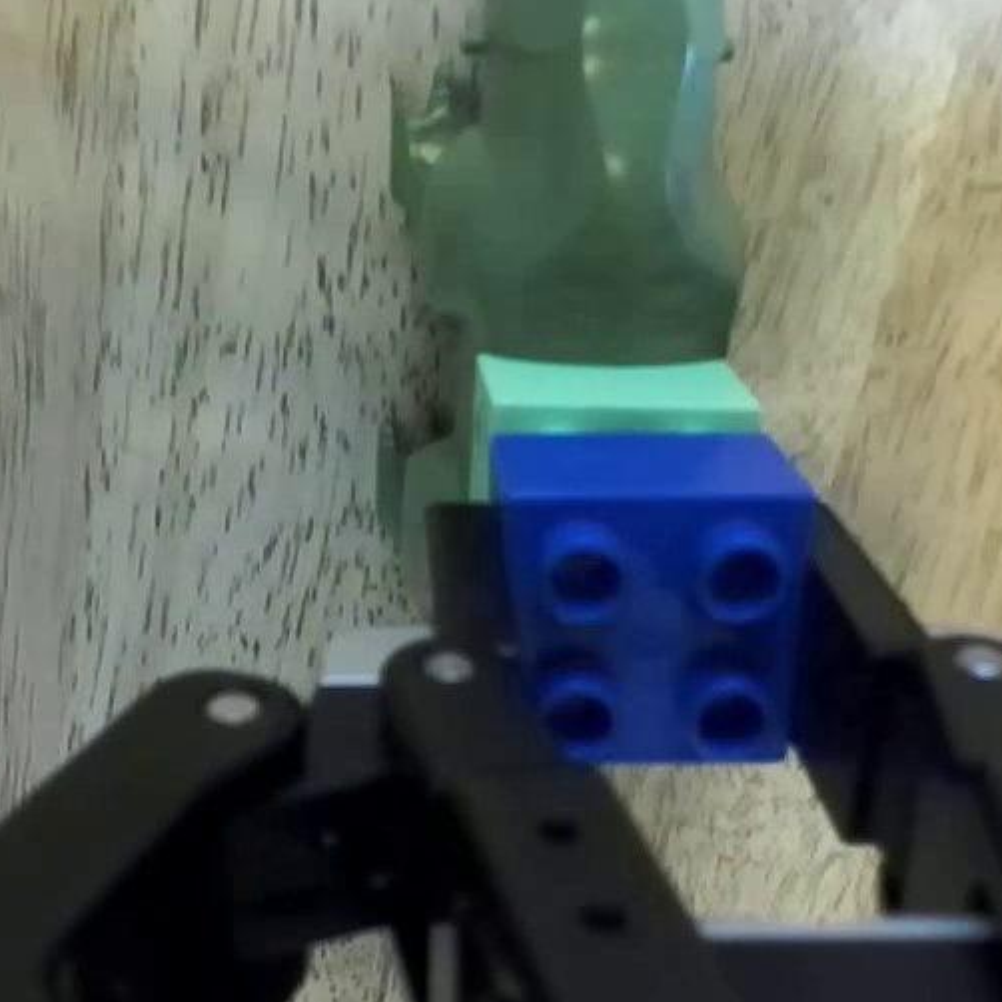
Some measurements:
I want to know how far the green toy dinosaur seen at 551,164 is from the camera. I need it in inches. It's about 7.1 inches away.
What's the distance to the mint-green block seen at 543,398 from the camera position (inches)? 6.8 inches from the camera.
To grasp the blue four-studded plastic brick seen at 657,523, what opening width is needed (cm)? It's about 2.9 centimeters across.
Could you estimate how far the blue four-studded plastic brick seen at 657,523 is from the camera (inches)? The blue four-studded plastic brick seen at 657,523 sits about 5.8 inches away.
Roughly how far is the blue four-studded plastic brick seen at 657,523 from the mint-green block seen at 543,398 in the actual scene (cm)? I'd say 3.1 centimeters.
